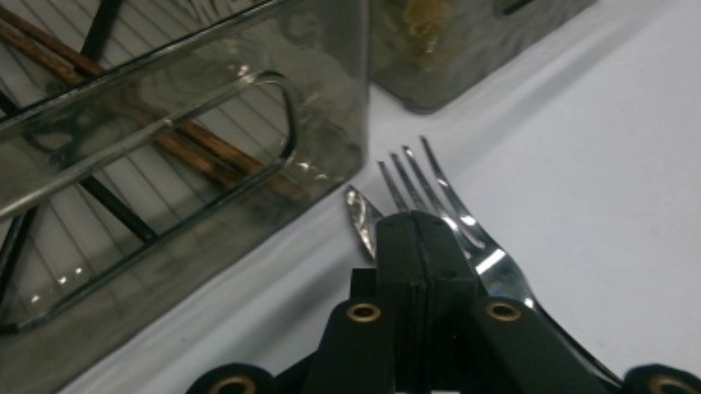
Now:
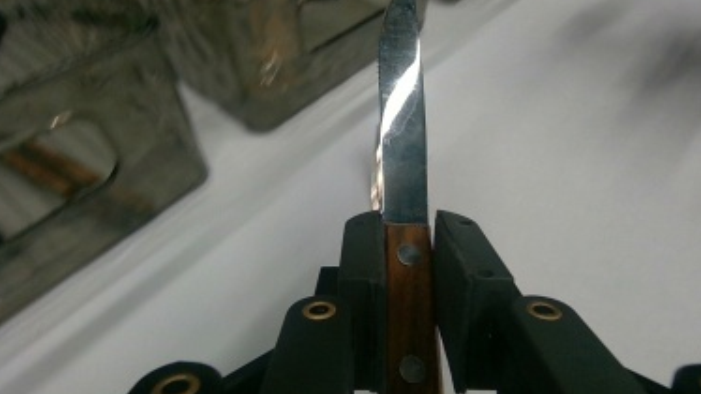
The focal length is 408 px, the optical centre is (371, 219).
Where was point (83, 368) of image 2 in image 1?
out of view
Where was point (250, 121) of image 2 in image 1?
[412, 97]
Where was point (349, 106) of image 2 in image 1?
[526, 85]
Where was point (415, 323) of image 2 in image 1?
moved
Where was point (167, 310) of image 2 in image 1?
hidden
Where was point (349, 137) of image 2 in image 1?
[531, 126]
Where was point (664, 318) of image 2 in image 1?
out of view
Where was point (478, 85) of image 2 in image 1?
[689, 67]
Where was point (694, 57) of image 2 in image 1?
out of view
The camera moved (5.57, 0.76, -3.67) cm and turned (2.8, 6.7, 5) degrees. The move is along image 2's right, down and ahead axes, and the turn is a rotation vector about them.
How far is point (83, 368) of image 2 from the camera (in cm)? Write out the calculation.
Match in image 1: out of view, so can't triangulate
Depth by eye ≈ 14.4 cm
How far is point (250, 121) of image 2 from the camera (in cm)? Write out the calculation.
Match in image 1: (412, 97)
Lens distortion: small
With the camera's turn undone = (412, 97) rotated by (-2.8, -6.7, -5) degrees = (354, 118)
Shift in x = 354 - 250 = 104 px
Pixels from centre = 354 - 371 = -17 px
Depth = (focal length · move right - pixels from centre · move ahead) / shift = (408 · 5.57 - (-17) · (-3.67)) / 104 = (2272.56 - 62.39) / 104 = 2210.17 / 104 = 21.3 cm
